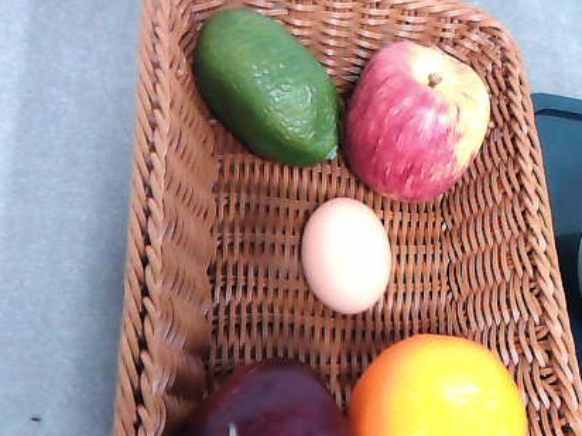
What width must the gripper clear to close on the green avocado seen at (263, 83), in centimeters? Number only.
5.4

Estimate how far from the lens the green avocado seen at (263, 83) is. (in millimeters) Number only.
300

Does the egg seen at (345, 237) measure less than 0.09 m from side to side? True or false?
true

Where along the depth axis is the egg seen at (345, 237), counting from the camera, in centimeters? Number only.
30.0

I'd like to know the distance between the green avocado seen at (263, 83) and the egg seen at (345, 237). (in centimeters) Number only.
8.1

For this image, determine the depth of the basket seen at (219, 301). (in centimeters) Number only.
30.9

